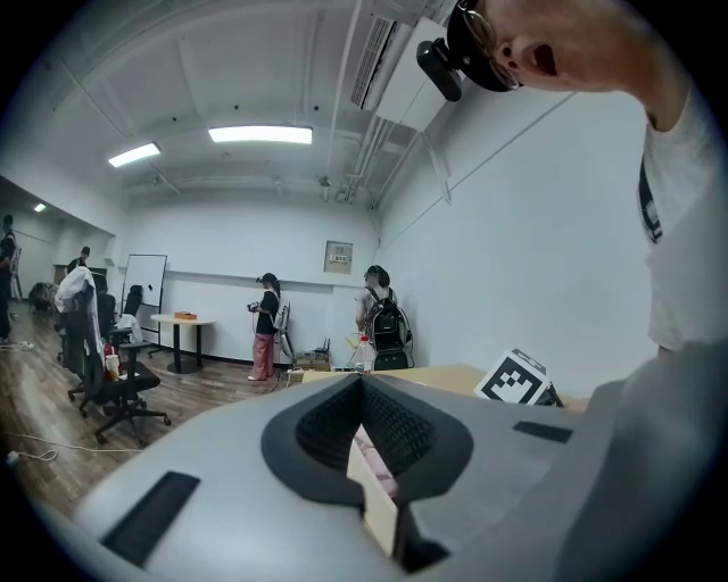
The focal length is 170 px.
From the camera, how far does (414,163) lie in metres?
1.923

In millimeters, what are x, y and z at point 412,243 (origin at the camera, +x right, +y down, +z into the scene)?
(566, -553, 1955)

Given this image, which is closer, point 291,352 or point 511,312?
point 511,312

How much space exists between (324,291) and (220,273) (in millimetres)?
1872

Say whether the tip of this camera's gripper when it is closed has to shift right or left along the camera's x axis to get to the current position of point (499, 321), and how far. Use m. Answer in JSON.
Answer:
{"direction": "right", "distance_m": 0.812}

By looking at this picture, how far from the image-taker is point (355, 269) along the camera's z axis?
302.4 cm

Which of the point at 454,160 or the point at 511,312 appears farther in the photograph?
the point at 454,160

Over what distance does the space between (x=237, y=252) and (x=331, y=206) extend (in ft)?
6.192

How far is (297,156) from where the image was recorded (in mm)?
2145

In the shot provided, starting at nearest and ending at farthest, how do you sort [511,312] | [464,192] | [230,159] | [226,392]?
[511,312], [464,192], [226,392], [230,159]

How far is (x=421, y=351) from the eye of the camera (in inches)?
64.15

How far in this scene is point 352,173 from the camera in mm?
2522

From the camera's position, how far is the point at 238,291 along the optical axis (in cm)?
257.5

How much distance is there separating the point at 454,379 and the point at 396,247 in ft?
6.298

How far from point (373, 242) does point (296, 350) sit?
7.798ft

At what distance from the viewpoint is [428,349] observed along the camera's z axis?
1.534 m

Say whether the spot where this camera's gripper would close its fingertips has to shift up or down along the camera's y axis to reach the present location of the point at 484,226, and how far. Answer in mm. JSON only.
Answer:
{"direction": "up", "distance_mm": 495}

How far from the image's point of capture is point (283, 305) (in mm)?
2732

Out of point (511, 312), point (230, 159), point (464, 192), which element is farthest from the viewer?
point (230, 159)

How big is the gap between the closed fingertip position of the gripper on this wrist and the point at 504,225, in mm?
1225

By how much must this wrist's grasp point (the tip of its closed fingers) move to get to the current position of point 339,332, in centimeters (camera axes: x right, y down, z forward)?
(-43.6, 67.3, 278.6)

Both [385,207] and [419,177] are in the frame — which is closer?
[419,177]

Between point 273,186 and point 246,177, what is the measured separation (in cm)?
51.3

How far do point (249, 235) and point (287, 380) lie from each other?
96.80 inches

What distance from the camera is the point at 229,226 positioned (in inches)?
98.18

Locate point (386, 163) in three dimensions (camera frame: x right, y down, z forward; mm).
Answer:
(330, -1937, 2252)

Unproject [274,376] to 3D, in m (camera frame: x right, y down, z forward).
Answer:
(-1.365, 1.319, 2.288)
